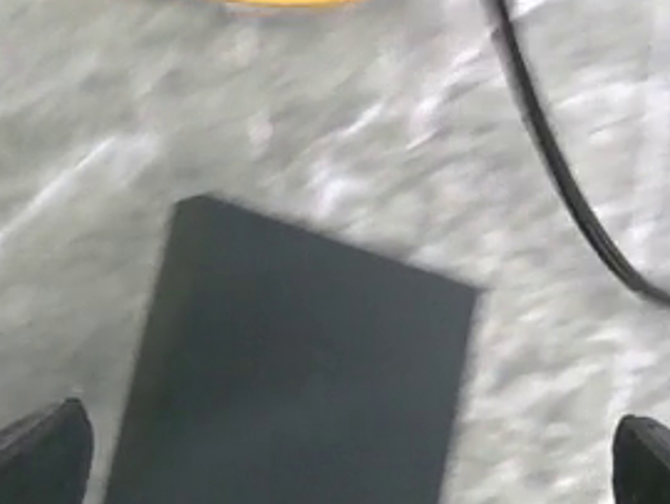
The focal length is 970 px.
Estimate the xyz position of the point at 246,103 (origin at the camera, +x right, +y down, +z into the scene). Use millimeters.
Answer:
(-26, -45, 302)

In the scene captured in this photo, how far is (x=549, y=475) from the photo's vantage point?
35.3 cm

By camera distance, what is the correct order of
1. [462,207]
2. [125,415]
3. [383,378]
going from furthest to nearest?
[462,207]
[383,378]
[125,415]

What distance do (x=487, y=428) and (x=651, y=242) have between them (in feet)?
0.364

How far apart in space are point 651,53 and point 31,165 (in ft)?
0.831

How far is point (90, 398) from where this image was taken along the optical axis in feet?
0.890

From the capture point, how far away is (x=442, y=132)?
33.9cm

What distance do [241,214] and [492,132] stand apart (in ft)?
0.390

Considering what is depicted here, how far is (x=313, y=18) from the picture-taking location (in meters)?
0.316

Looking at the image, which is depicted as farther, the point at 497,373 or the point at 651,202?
the point at 651,202

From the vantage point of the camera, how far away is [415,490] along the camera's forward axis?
293 millimetres

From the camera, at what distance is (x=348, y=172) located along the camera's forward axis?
0.318 m

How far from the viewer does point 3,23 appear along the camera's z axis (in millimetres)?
268

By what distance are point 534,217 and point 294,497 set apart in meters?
0.146

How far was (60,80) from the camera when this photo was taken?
10.78 inches

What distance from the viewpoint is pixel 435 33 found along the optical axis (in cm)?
34.1

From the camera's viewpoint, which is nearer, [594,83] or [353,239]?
[353,239]

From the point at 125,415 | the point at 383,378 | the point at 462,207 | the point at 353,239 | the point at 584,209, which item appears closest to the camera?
the point at 125,415

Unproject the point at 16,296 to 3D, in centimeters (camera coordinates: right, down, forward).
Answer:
(-8.5, 1.2, 26.3)

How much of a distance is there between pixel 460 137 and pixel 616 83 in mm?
84

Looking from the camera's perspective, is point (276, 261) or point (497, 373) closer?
point (276, 261)

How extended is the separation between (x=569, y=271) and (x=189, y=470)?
0.572ft

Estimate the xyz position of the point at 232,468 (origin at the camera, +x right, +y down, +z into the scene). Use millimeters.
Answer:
(-28, 59, 263)
